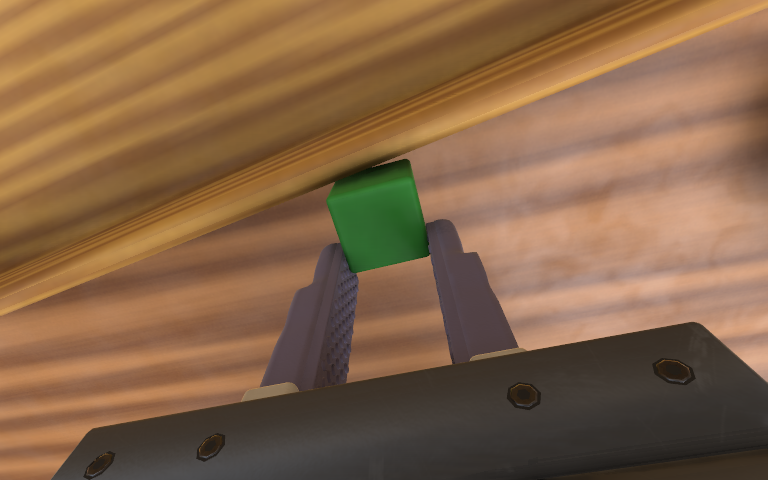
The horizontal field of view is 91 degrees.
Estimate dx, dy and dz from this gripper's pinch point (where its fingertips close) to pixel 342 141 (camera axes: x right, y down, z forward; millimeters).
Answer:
(-19, -45, -2)

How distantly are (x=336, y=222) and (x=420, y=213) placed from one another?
0.030 meters

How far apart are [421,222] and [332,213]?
0.032 m

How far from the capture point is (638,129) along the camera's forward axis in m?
0.207

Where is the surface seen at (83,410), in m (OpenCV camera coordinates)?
(-0.260, 0.147, 0.324)

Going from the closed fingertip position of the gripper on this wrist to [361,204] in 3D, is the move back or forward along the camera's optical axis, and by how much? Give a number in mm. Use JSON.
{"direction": "back", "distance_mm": 21}

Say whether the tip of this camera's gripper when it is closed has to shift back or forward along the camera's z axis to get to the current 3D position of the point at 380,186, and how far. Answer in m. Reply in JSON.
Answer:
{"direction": "back", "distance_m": 0.023}

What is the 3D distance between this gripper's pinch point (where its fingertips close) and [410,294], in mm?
115

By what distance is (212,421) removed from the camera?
66 mm

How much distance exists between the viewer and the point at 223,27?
0.583 ft

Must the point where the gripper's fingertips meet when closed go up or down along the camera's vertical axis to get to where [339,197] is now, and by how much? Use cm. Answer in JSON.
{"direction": "up", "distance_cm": 2.0}

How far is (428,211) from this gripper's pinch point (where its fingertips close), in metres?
0.087

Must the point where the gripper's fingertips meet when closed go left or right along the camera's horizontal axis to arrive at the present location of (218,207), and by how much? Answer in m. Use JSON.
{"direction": "left", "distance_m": 0.070}

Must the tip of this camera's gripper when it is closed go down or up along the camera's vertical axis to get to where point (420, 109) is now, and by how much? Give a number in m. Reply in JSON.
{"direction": "up", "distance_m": 0.055}

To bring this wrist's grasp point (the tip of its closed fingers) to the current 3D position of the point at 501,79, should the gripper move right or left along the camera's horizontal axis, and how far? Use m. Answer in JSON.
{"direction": "right", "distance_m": 0.038}

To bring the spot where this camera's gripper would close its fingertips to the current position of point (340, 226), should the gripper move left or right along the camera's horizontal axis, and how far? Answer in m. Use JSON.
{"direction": "left", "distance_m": 0.018}

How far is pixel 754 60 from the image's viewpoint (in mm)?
191

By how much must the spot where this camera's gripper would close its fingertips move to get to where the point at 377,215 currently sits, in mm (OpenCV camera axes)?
(-5, -14, -19)

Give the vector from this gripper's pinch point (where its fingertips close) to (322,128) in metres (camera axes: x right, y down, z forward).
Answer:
(-0.035, -0.064, 0.044)

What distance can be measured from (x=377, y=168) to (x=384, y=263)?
3.9 cm
